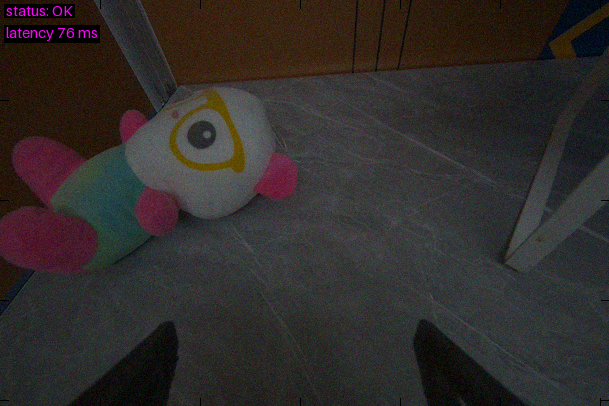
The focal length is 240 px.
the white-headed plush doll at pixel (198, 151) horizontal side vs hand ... Left
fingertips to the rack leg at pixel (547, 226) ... 14.7 centimetres
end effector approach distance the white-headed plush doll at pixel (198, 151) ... 10.1 centimetres
